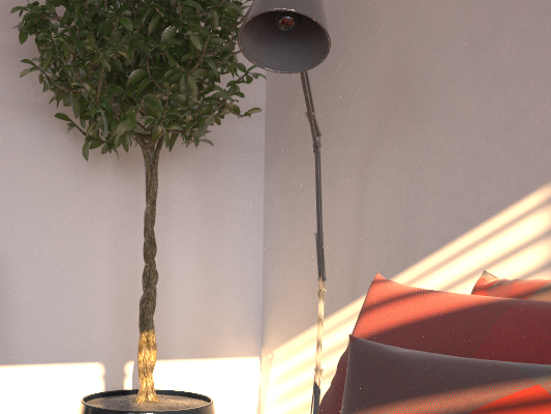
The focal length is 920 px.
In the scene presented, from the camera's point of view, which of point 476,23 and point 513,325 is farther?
point 476,23

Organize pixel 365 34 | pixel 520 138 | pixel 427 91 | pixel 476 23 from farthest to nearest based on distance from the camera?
pixel 365 34
pixel 427 91
pixel 476 23
pixel 520 138

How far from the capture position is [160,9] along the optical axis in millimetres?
2596

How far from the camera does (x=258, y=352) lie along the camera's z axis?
132 inches

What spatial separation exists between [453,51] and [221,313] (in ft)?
4.46

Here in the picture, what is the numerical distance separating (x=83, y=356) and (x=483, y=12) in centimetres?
171

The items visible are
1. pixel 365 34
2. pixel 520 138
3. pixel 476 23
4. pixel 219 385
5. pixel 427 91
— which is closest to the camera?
pixel 520 138

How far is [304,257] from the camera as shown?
122 inches

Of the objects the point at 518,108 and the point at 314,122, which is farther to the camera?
the point at 314,122

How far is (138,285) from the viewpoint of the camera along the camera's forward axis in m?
3.17

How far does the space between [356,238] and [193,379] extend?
0.87 m

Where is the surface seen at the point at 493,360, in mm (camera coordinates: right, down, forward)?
(294, 208, 1261)

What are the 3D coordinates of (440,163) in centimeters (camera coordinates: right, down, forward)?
(43, -11, 243)

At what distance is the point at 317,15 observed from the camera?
1.87 metres

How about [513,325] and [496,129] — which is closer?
[513,325]

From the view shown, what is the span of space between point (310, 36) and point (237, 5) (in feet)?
2.57

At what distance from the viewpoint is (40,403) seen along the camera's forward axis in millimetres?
3003

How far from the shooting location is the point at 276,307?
327cm

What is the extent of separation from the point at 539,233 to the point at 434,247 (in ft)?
1.27

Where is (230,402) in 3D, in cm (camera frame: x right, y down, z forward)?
(-17, 71, 330)

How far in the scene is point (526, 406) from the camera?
1.13m

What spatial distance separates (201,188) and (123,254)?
0.37 meters

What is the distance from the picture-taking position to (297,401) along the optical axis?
310cm
